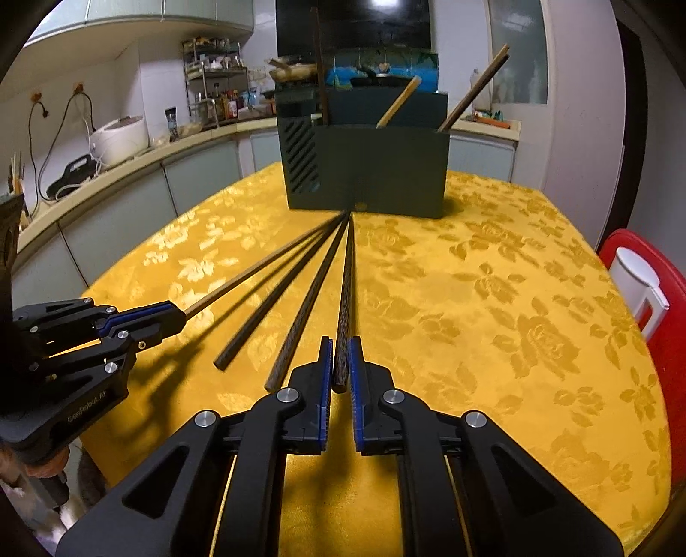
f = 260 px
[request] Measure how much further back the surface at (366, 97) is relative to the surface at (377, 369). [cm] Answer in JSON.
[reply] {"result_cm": 17.5}
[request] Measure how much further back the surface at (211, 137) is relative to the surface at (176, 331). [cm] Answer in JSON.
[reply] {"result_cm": 72.0}
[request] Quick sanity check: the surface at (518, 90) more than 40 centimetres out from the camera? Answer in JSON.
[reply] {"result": true}
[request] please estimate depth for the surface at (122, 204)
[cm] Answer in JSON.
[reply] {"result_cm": 57.7}
